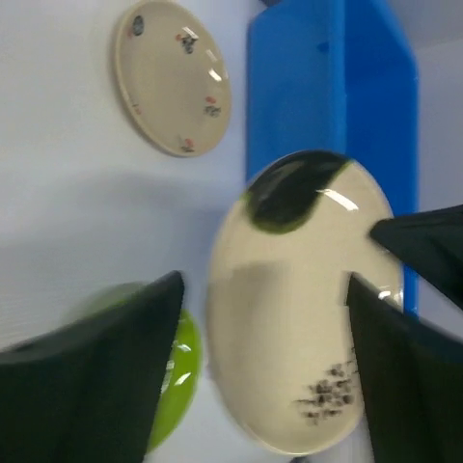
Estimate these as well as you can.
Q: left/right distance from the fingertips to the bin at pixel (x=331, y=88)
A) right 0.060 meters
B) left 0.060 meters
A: A) right 0.060 meters
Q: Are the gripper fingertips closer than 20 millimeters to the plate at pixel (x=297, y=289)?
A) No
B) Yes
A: A) No
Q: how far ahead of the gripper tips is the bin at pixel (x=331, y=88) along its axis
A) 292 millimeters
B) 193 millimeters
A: A) 292 millimeters
